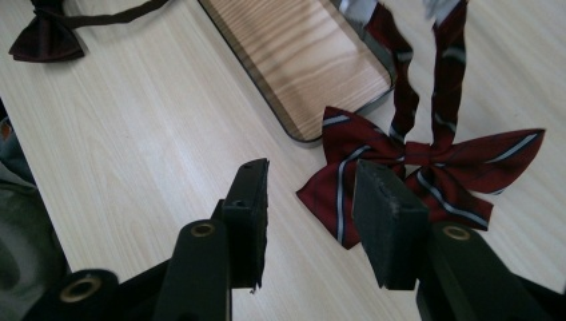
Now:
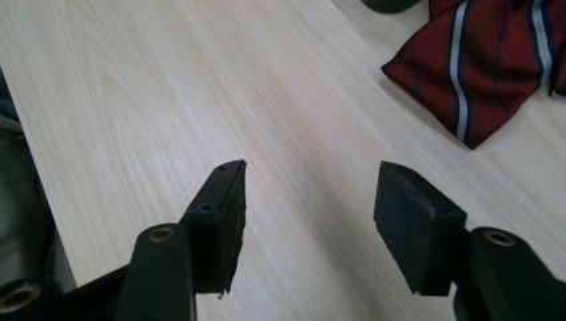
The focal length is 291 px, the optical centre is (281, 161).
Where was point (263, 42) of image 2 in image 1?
[223, 160]
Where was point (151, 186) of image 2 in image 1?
[146, 260]
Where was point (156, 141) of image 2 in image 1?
[149, 228]
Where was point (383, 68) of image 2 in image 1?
[299, 194]
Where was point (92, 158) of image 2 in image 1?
[103, 237]
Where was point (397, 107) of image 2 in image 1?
[308, 217]
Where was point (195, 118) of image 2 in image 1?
[176, 213]
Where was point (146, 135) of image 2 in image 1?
[141, 223]
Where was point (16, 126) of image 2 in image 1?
[31, 187]
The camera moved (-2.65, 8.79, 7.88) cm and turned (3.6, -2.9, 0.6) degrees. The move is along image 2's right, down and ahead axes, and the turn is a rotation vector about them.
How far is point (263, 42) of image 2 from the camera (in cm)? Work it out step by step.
Same point in image 1: (223, 160)
Lens distortion: small
Without the rotation = (223, 160) rotated by (-3.6, 2.9, -0.6) degrees = (238, 179)
Parallax in y = 179 − 42 = 137 px
Pixels from centre = 179 − 161 = 18 px
Depth = (focal length × move down − pixels from centre × move ahead) ÷ parallax = (291 × 8.79 − 18 × 7.88) ÷ 137 = (2557.89 − 141.84) ÷ 137 = 2416.05 ÷ 137 = 17.6 cm
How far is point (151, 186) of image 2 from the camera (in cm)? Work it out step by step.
Same point in image 1: (146, 260)
Lens distortion: small
Without the rotation = (146, 260) rotated by (-3.6, 2.9, -0.6) degrees = (162, 280)
Parallax in y = 280 − 186 = 94 px
Pixels from centre = 280 − 161 = 119 px
Depth = (focal length × move down − pixels from centre × move ahead) ÷ parallax = (291 × 8.79 − 119 × 7.88) ÷ 94 = (2557.89 − 937.72) ÷ 94 = 1620.17 ÷ 94 = 17.2 cm
